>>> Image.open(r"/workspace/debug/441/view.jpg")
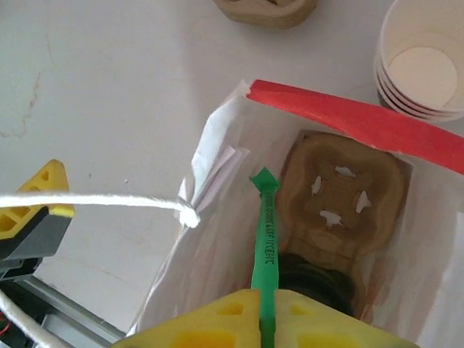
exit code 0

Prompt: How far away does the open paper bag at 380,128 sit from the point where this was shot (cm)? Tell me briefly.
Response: Close to 14.6 cm.

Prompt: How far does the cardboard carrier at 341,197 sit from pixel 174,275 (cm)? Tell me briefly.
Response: approx 25.3 cm

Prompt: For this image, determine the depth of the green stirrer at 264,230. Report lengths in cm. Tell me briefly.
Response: It's about 11.3 cm away.

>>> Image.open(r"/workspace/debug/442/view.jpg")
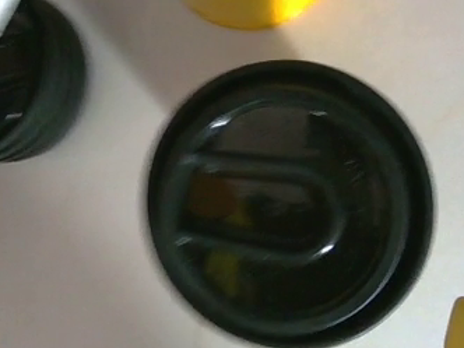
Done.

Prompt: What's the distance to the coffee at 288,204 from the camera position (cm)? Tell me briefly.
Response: The coffee at 288,204 sits about 16.5 cm away.

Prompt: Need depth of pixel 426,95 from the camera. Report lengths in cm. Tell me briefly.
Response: Pixel 426,95 sits about 26.3 cm away.

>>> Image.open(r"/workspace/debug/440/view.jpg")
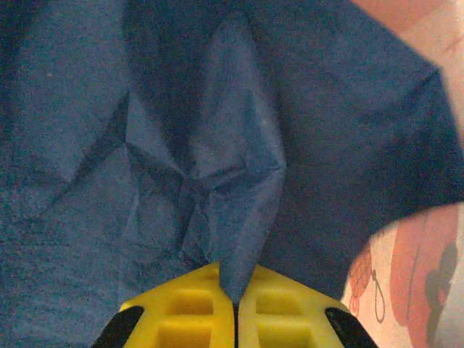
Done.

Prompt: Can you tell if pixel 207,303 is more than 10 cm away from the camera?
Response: nope

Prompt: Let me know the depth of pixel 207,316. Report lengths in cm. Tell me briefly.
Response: 6.0 cm from the camera.

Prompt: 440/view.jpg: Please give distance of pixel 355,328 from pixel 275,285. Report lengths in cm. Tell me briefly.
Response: Just about 2.2 cm.

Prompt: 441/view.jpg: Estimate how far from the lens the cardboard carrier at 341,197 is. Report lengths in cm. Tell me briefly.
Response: The cardboard carrier at 341,197 sits about 39.0 cm away.

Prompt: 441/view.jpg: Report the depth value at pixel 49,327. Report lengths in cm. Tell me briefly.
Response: Approximately 49.1 cm.

